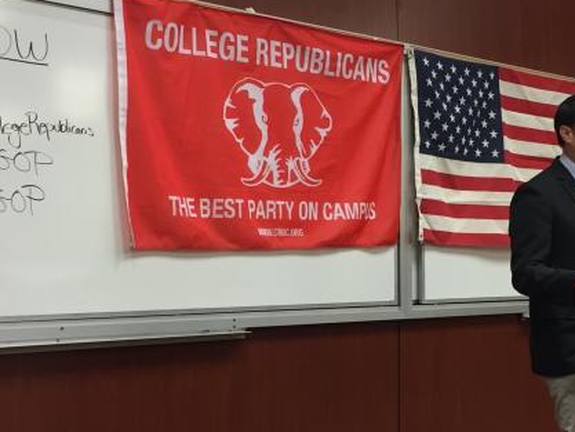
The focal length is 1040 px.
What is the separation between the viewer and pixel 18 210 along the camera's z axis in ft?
11.3

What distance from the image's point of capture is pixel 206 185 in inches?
156

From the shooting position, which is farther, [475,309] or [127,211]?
[475,309]

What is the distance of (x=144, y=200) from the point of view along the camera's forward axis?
3762 millimetres

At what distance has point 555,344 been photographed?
10.5 feet

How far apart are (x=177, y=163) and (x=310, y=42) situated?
88 centimetres

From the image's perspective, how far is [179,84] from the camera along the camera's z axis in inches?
153

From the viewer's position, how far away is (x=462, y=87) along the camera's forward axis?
196 inches

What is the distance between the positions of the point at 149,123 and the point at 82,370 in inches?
35.8

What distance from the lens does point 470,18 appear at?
5.14 meters

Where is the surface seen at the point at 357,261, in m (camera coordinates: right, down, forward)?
(0.31, 0.20, 4.53)

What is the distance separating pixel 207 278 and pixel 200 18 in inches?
39.1

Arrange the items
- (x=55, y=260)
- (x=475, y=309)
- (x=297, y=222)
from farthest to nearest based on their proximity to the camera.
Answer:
(x=475, y=309) > (x=297, y=222) > (x=55, y=260)

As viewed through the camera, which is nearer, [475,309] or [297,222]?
[297,222]

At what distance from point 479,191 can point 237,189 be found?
5.00ft

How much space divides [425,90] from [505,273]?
1114 millimetres

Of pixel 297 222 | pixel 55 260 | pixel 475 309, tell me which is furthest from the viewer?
pixel 475 309

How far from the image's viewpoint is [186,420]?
394 centimetres

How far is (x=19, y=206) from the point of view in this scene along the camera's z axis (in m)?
3.46

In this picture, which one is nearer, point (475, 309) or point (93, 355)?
point (93, 355)

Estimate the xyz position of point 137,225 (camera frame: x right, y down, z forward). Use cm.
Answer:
(-54, 3, 375)

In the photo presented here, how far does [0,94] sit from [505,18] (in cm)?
289

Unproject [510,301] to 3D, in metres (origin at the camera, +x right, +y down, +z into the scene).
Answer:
(1.15, 0.44, 5.30)
